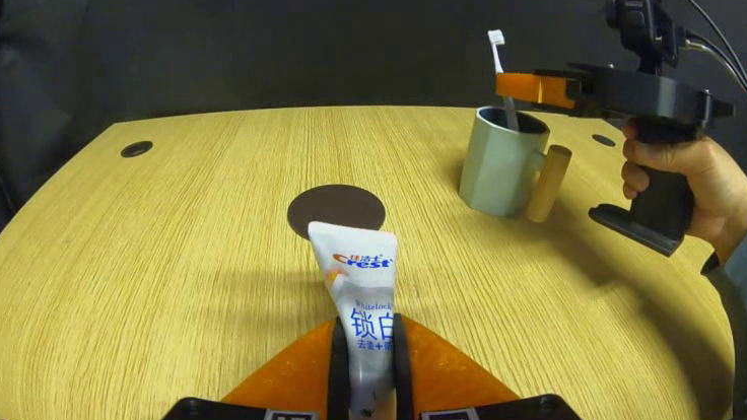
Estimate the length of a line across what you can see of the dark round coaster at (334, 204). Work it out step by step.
Real size ≈ 10.3 cm
Opposite edges: (287, 215), (381, 203)
Size in the image = √((381 - 287)² + (215 - 203)²) = 95 px
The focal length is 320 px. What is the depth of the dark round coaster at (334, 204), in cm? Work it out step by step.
Depth = focal length · real size / size in the image = 320 · 10.3 / 95 = 34.7 cm
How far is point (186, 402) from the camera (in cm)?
6.1
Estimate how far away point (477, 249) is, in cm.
29.4
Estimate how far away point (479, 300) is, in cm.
24.0
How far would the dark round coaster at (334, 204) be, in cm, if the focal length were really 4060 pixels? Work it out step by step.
Depth = focal length · real size / size in the image = 4060 · 10.3 / 95 = 440.2 cm
